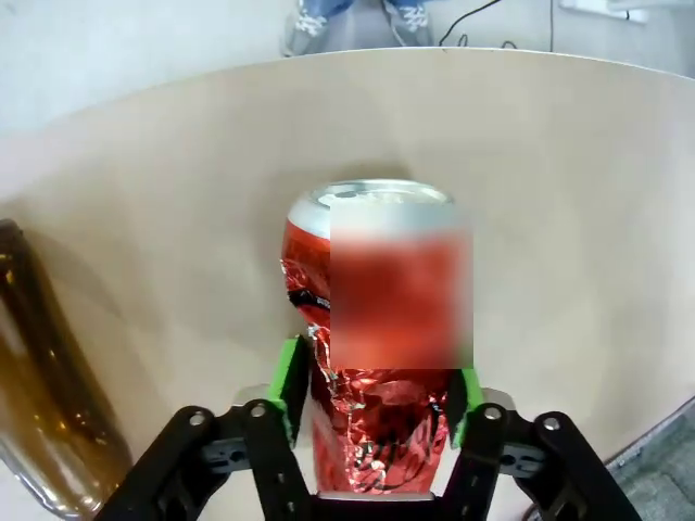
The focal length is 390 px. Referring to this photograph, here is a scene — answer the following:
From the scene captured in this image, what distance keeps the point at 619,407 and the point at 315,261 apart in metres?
0.275

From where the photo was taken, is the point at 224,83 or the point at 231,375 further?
the point at 231,375

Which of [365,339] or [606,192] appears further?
[606,192]

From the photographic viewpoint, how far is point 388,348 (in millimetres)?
116

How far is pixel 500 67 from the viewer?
5.06 inches

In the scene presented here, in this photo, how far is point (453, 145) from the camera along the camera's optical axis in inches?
5.40

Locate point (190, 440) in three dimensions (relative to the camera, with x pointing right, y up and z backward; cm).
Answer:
(-4.1, -4.5, -9.1)

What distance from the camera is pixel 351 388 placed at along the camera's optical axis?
0.121 metres

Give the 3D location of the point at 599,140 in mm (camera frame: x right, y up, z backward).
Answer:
(116, 58, -149)

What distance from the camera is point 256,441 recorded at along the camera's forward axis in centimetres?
9.3

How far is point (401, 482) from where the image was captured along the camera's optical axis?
0.135m

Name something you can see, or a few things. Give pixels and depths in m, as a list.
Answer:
- red can (375, 327): 0.113 m

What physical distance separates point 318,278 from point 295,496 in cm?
5.8

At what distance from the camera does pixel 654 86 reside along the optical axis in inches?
5.65

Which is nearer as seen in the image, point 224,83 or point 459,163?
point 224,83

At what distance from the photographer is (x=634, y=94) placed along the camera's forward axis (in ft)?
0.470

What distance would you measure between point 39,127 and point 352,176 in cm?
11.7

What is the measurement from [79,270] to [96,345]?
33 mm
